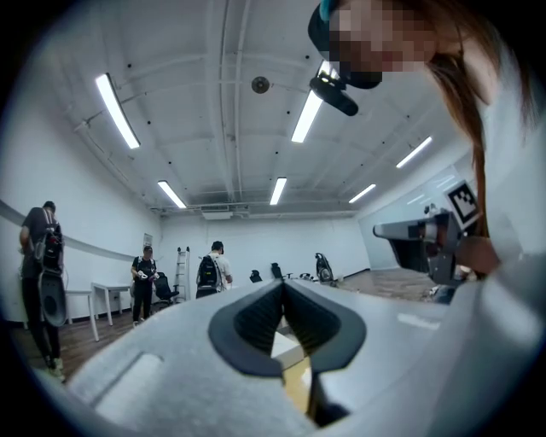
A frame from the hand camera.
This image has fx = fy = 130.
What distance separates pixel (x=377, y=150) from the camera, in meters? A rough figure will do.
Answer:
2.9 m
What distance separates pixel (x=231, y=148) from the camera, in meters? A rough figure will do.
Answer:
2.3 m
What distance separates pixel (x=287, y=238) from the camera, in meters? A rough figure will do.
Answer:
4.2 m
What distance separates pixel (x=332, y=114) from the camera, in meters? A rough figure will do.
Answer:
2.0 m
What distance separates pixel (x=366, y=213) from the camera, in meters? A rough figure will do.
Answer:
4.6 m
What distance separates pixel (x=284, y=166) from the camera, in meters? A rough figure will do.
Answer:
3.2 m
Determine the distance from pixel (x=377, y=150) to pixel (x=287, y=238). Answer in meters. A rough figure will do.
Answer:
3.9 m
